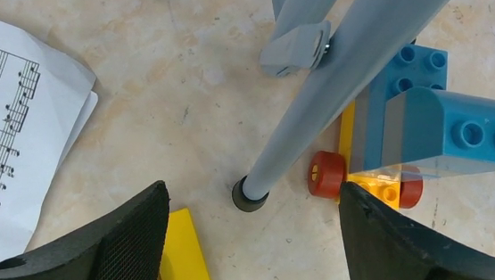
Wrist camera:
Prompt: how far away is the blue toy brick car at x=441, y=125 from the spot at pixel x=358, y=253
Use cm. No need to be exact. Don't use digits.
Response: five centimetres

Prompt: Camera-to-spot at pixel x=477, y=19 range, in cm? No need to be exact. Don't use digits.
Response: twenty-seven centimetres

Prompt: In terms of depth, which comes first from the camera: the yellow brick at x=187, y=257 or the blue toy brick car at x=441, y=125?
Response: the blue toy brick car

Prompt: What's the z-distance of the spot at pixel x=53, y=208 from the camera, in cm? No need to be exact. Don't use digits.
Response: twenty-two centimetres

